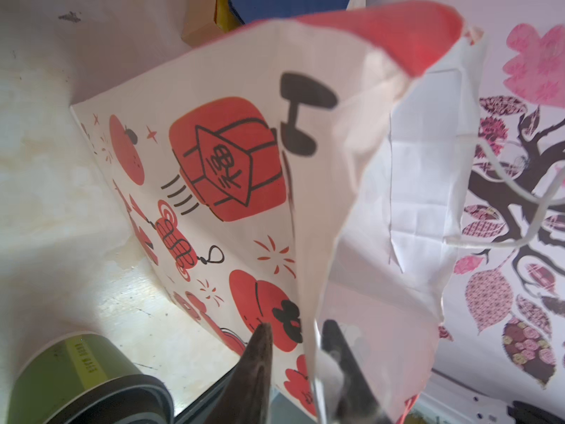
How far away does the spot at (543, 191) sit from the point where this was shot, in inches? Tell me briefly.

The estimated depth of the spot at (543, 191) from the camera is 18.1 inches.

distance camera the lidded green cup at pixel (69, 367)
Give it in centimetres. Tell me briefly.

The depth of the lidded green cup at pixel (69, 367) is 18.1 centimetres.

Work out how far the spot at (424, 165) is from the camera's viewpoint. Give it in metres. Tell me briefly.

From the viewpoint of this photo, the spot at (424, 165) is 0.191 metres away.

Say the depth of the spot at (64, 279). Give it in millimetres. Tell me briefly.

The spot at (64, 279) has a depth from the camera of 217 millimetres.

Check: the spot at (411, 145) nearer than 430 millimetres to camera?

yes

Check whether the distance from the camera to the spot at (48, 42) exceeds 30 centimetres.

no

